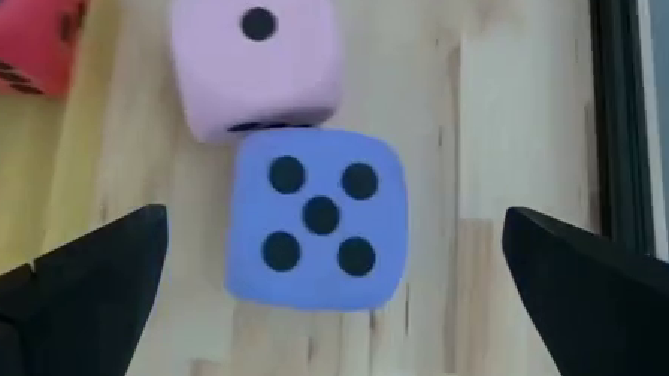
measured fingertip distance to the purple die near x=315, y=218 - 11 cm
